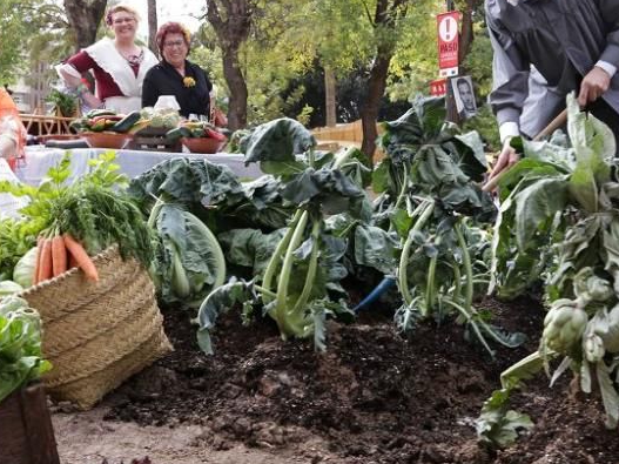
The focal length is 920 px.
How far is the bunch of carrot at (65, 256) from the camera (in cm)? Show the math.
Endpoints: (33, 273), (98, 273)
Real span ≈ 24.6 cm
Apparent span = 98 − 33 = 65 px
Depth = focal length × real span ÷ apparent span = 920 × 24.6 ÷ 65 = 348.2 cm
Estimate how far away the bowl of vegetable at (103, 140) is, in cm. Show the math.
Endpoints: (81, 136), (130, 138)
Real span ≈ 34.2 cm
Apparent span = √((130 − 81)² + (138 − 136)²) = 49 px
Depth = focal length × real span ÷ apparent span = 920 × 34.2 ÷ 49 = 642.1 cm
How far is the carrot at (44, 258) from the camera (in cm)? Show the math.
Endpoints: (43, 239), (43, 281)
Real span ≈ 16.1 cm
Apparent span = 281 − 239 = 42 px
Depth = focal length × real span ÷ apparent span = 920 × 16.1 ÷ 42 = 352.7 cm
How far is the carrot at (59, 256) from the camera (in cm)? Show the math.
Endpoints: (58, 236), (60, 275)
Real span ≈ 14.7 cm
Apparent span = √((60 − 58)² + (275 − 236)²) = 39 px
Depth = focal length × real span ÷ apparent span = 920 × 14.7 ÷ 39 = 346.8 cm
